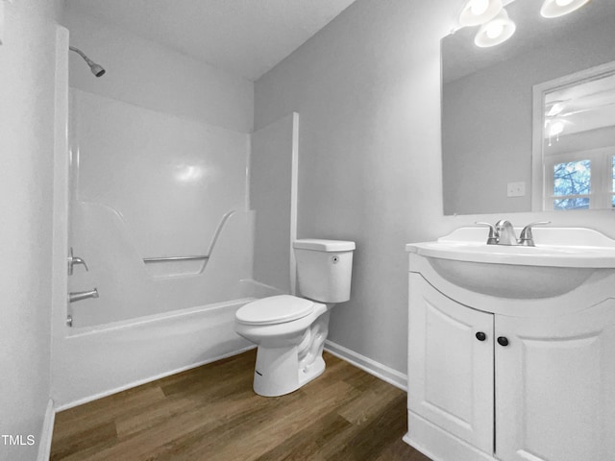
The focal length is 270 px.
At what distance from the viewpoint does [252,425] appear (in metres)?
1.18

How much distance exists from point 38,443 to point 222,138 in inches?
87.3

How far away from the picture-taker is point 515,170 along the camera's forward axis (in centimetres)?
114

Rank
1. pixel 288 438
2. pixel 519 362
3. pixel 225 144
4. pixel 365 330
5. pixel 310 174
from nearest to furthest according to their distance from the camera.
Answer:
pixel 519 362, pixel 288 438, pixel 365 330, pixel 310 174, pixel 225 144

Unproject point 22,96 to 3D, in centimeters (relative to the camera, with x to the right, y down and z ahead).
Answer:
(-72, -34, 68)

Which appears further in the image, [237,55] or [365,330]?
[237,55]

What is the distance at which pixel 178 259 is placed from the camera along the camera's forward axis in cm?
226

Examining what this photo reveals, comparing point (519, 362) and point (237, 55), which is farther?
point (237, 55)

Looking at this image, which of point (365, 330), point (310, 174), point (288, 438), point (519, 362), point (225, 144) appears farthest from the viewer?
point (225, 144)

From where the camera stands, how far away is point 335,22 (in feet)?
6.07

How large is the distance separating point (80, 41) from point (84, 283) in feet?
5.45

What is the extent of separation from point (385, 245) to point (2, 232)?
1469 mm

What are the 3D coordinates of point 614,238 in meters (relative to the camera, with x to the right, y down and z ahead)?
(1.05, 0.03, 0.92)

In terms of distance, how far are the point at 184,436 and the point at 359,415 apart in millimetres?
766

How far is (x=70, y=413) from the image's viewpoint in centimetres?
125

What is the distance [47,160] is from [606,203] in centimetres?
207

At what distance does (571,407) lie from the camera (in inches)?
28.7

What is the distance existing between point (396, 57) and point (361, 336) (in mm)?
1648

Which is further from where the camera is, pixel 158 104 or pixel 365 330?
pixel 158 104

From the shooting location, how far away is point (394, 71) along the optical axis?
4.95 ft

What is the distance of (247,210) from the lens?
102 inches

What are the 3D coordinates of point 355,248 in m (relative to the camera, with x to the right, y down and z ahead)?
(0.30, 0.11, 1.68)

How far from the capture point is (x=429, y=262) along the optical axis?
3.36ft
